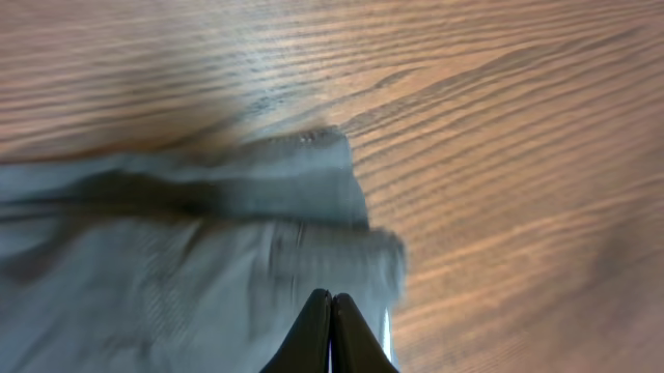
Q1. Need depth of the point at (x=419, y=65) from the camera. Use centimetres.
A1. 19.4 cm.

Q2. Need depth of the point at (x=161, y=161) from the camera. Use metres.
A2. 0.158 m.

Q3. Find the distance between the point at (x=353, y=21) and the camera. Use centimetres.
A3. 17.7 cm.

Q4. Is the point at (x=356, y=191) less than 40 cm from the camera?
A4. Yes.

